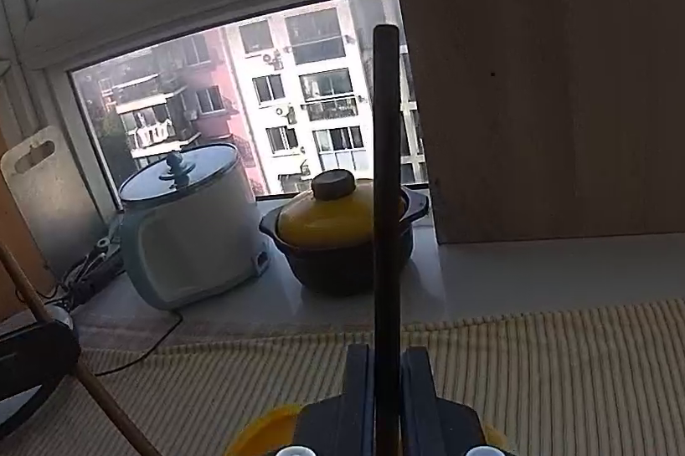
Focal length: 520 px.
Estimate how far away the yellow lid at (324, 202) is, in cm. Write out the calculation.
Real span: about 8.8 cm
Endpoints: (324, 171), (324, 248)
Apparent span = 248 - 171 = 77 px
Distance from the camera = focal length * real span / apparent span = 520 * 8.8 / 77 = 59.4 cm
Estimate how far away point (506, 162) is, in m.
0.582
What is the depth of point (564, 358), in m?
0.430
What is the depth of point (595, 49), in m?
0.497
